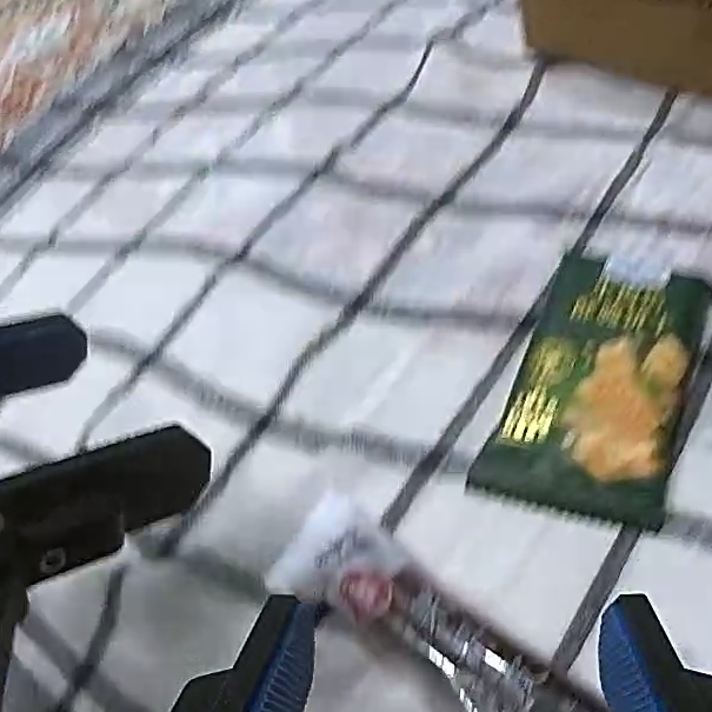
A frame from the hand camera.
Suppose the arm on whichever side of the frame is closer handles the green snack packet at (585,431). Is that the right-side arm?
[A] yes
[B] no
A

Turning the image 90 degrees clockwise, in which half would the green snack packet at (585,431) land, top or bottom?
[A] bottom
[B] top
A

